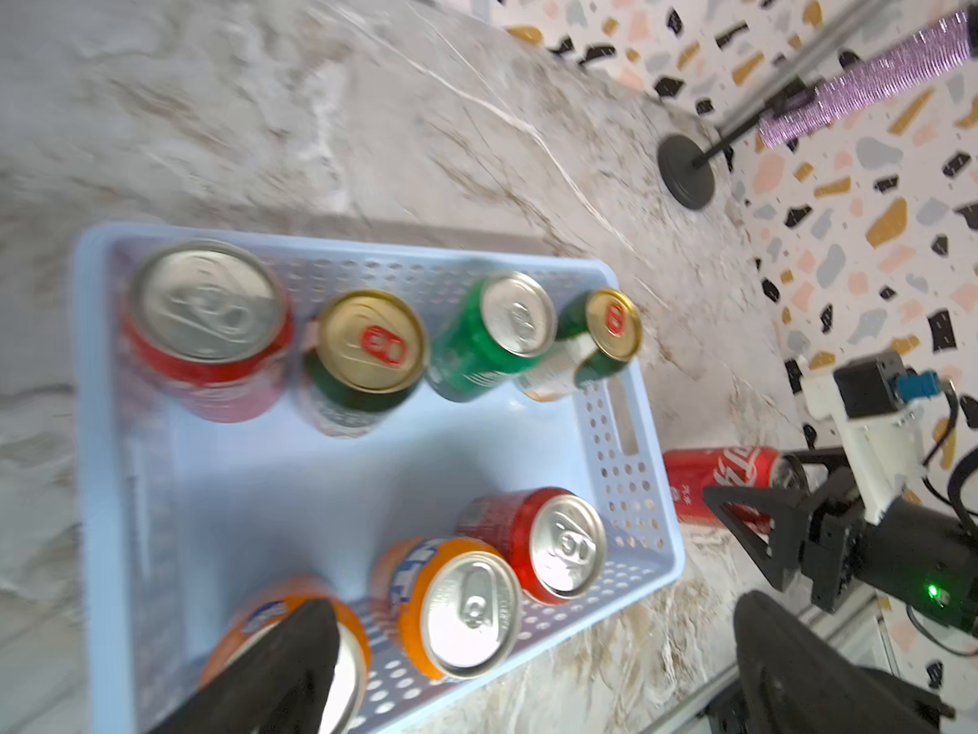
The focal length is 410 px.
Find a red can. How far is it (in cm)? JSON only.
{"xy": [205, 314], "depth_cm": 17.6}
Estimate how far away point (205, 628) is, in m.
0.234
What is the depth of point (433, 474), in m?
0.322
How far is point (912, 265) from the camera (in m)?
0.574
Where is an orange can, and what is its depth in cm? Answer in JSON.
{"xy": [445, 589], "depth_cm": 20.1}
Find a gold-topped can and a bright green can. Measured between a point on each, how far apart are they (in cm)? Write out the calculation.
Gold-topped can: pixel (600, 327), depth ~ 29.7 cm
Bright green can: pixel (499, 334), depth ~ 25.1 cm
Gap across the image ~ 7.0 cm
Depth gap = 29.7 - 25.1 = 4.6 cm
Distance = sqrt(gap across the image**2 + depth gap**2) = sqrt(7.0**2 + 4.6**2) = 8.4 cm
